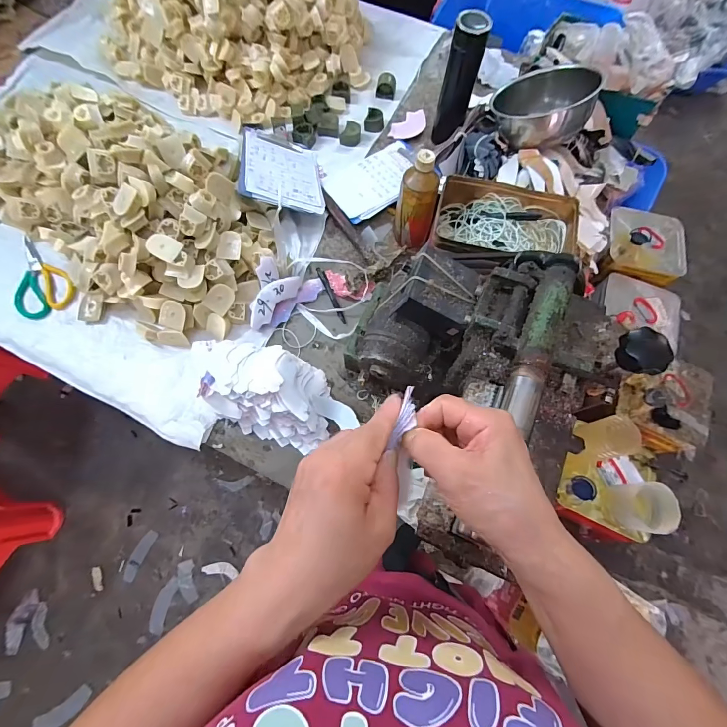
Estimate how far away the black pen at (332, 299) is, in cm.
68.8
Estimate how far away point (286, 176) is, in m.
0.726
